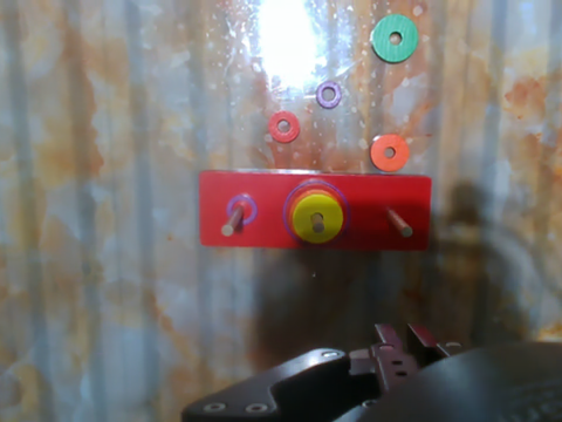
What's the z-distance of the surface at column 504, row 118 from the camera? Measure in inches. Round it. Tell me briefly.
16 inches from the camera.
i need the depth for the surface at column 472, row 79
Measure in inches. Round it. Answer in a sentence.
The depth is 16 inches.
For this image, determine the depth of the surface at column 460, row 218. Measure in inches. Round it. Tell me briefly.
Close to 16 inches.
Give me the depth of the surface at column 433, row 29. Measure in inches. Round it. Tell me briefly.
Around 15 inches.
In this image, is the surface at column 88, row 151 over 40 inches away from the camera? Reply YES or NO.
NO
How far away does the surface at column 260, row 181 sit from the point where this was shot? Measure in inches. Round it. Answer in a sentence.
It's 16 inches away.
